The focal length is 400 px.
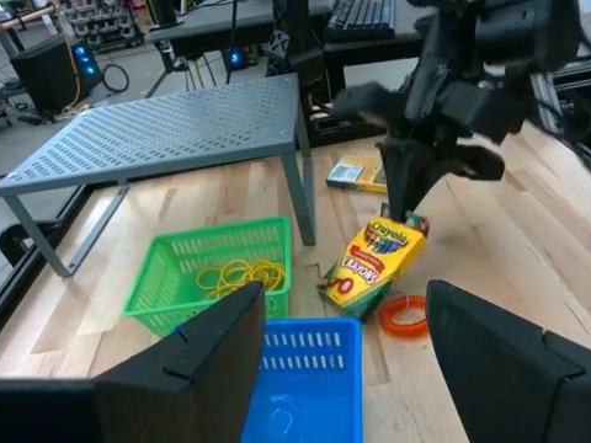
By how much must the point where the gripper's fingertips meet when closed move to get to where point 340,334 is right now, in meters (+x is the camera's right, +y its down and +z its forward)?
(0.020, 0.067, 0.196)

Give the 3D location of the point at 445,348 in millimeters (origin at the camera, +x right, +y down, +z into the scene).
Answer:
(36, 30, 93)

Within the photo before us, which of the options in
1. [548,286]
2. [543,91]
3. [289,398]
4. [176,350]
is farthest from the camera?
[543,91]

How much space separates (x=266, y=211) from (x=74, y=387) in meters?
0.51

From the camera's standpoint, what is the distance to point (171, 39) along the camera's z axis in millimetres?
1004

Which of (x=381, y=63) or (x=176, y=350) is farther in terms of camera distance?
(x=381, y=63)

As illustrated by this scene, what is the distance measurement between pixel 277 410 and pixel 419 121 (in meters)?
0.27

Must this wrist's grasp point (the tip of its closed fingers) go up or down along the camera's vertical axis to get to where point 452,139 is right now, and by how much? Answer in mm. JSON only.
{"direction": "up", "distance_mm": 98}

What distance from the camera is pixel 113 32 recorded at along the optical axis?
502.4 centimetres

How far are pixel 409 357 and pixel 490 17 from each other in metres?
0.29

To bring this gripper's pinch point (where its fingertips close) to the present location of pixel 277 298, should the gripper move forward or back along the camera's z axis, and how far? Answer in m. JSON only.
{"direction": "forward", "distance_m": 0.234}

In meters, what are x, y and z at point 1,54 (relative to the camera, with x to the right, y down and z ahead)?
(-3.183, -1.811, 4.430)

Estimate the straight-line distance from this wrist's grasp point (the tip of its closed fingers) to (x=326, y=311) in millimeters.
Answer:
283

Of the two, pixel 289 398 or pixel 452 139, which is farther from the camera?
pixel 452 139

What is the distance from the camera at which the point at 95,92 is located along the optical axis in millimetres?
4453

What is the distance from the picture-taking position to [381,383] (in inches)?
12.38

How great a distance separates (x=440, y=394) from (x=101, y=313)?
1.167 feet

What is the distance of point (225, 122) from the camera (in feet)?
1.49

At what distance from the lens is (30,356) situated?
1.346ft

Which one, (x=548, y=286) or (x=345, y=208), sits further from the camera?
(x=345, y=208)

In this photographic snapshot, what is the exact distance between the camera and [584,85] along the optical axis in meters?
0.63

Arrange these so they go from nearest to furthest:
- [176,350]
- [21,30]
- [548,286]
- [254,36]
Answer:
1. [176,350]
2. [548,286]
3. [254,36]
4. [21,30]

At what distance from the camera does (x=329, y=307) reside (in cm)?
38.9

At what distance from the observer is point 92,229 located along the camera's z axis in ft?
1.93

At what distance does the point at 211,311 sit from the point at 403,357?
0.28 m

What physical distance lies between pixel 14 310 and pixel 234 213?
282mm

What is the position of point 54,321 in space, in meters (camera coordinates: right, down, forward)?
(-0.264, 0.110, 0.444)
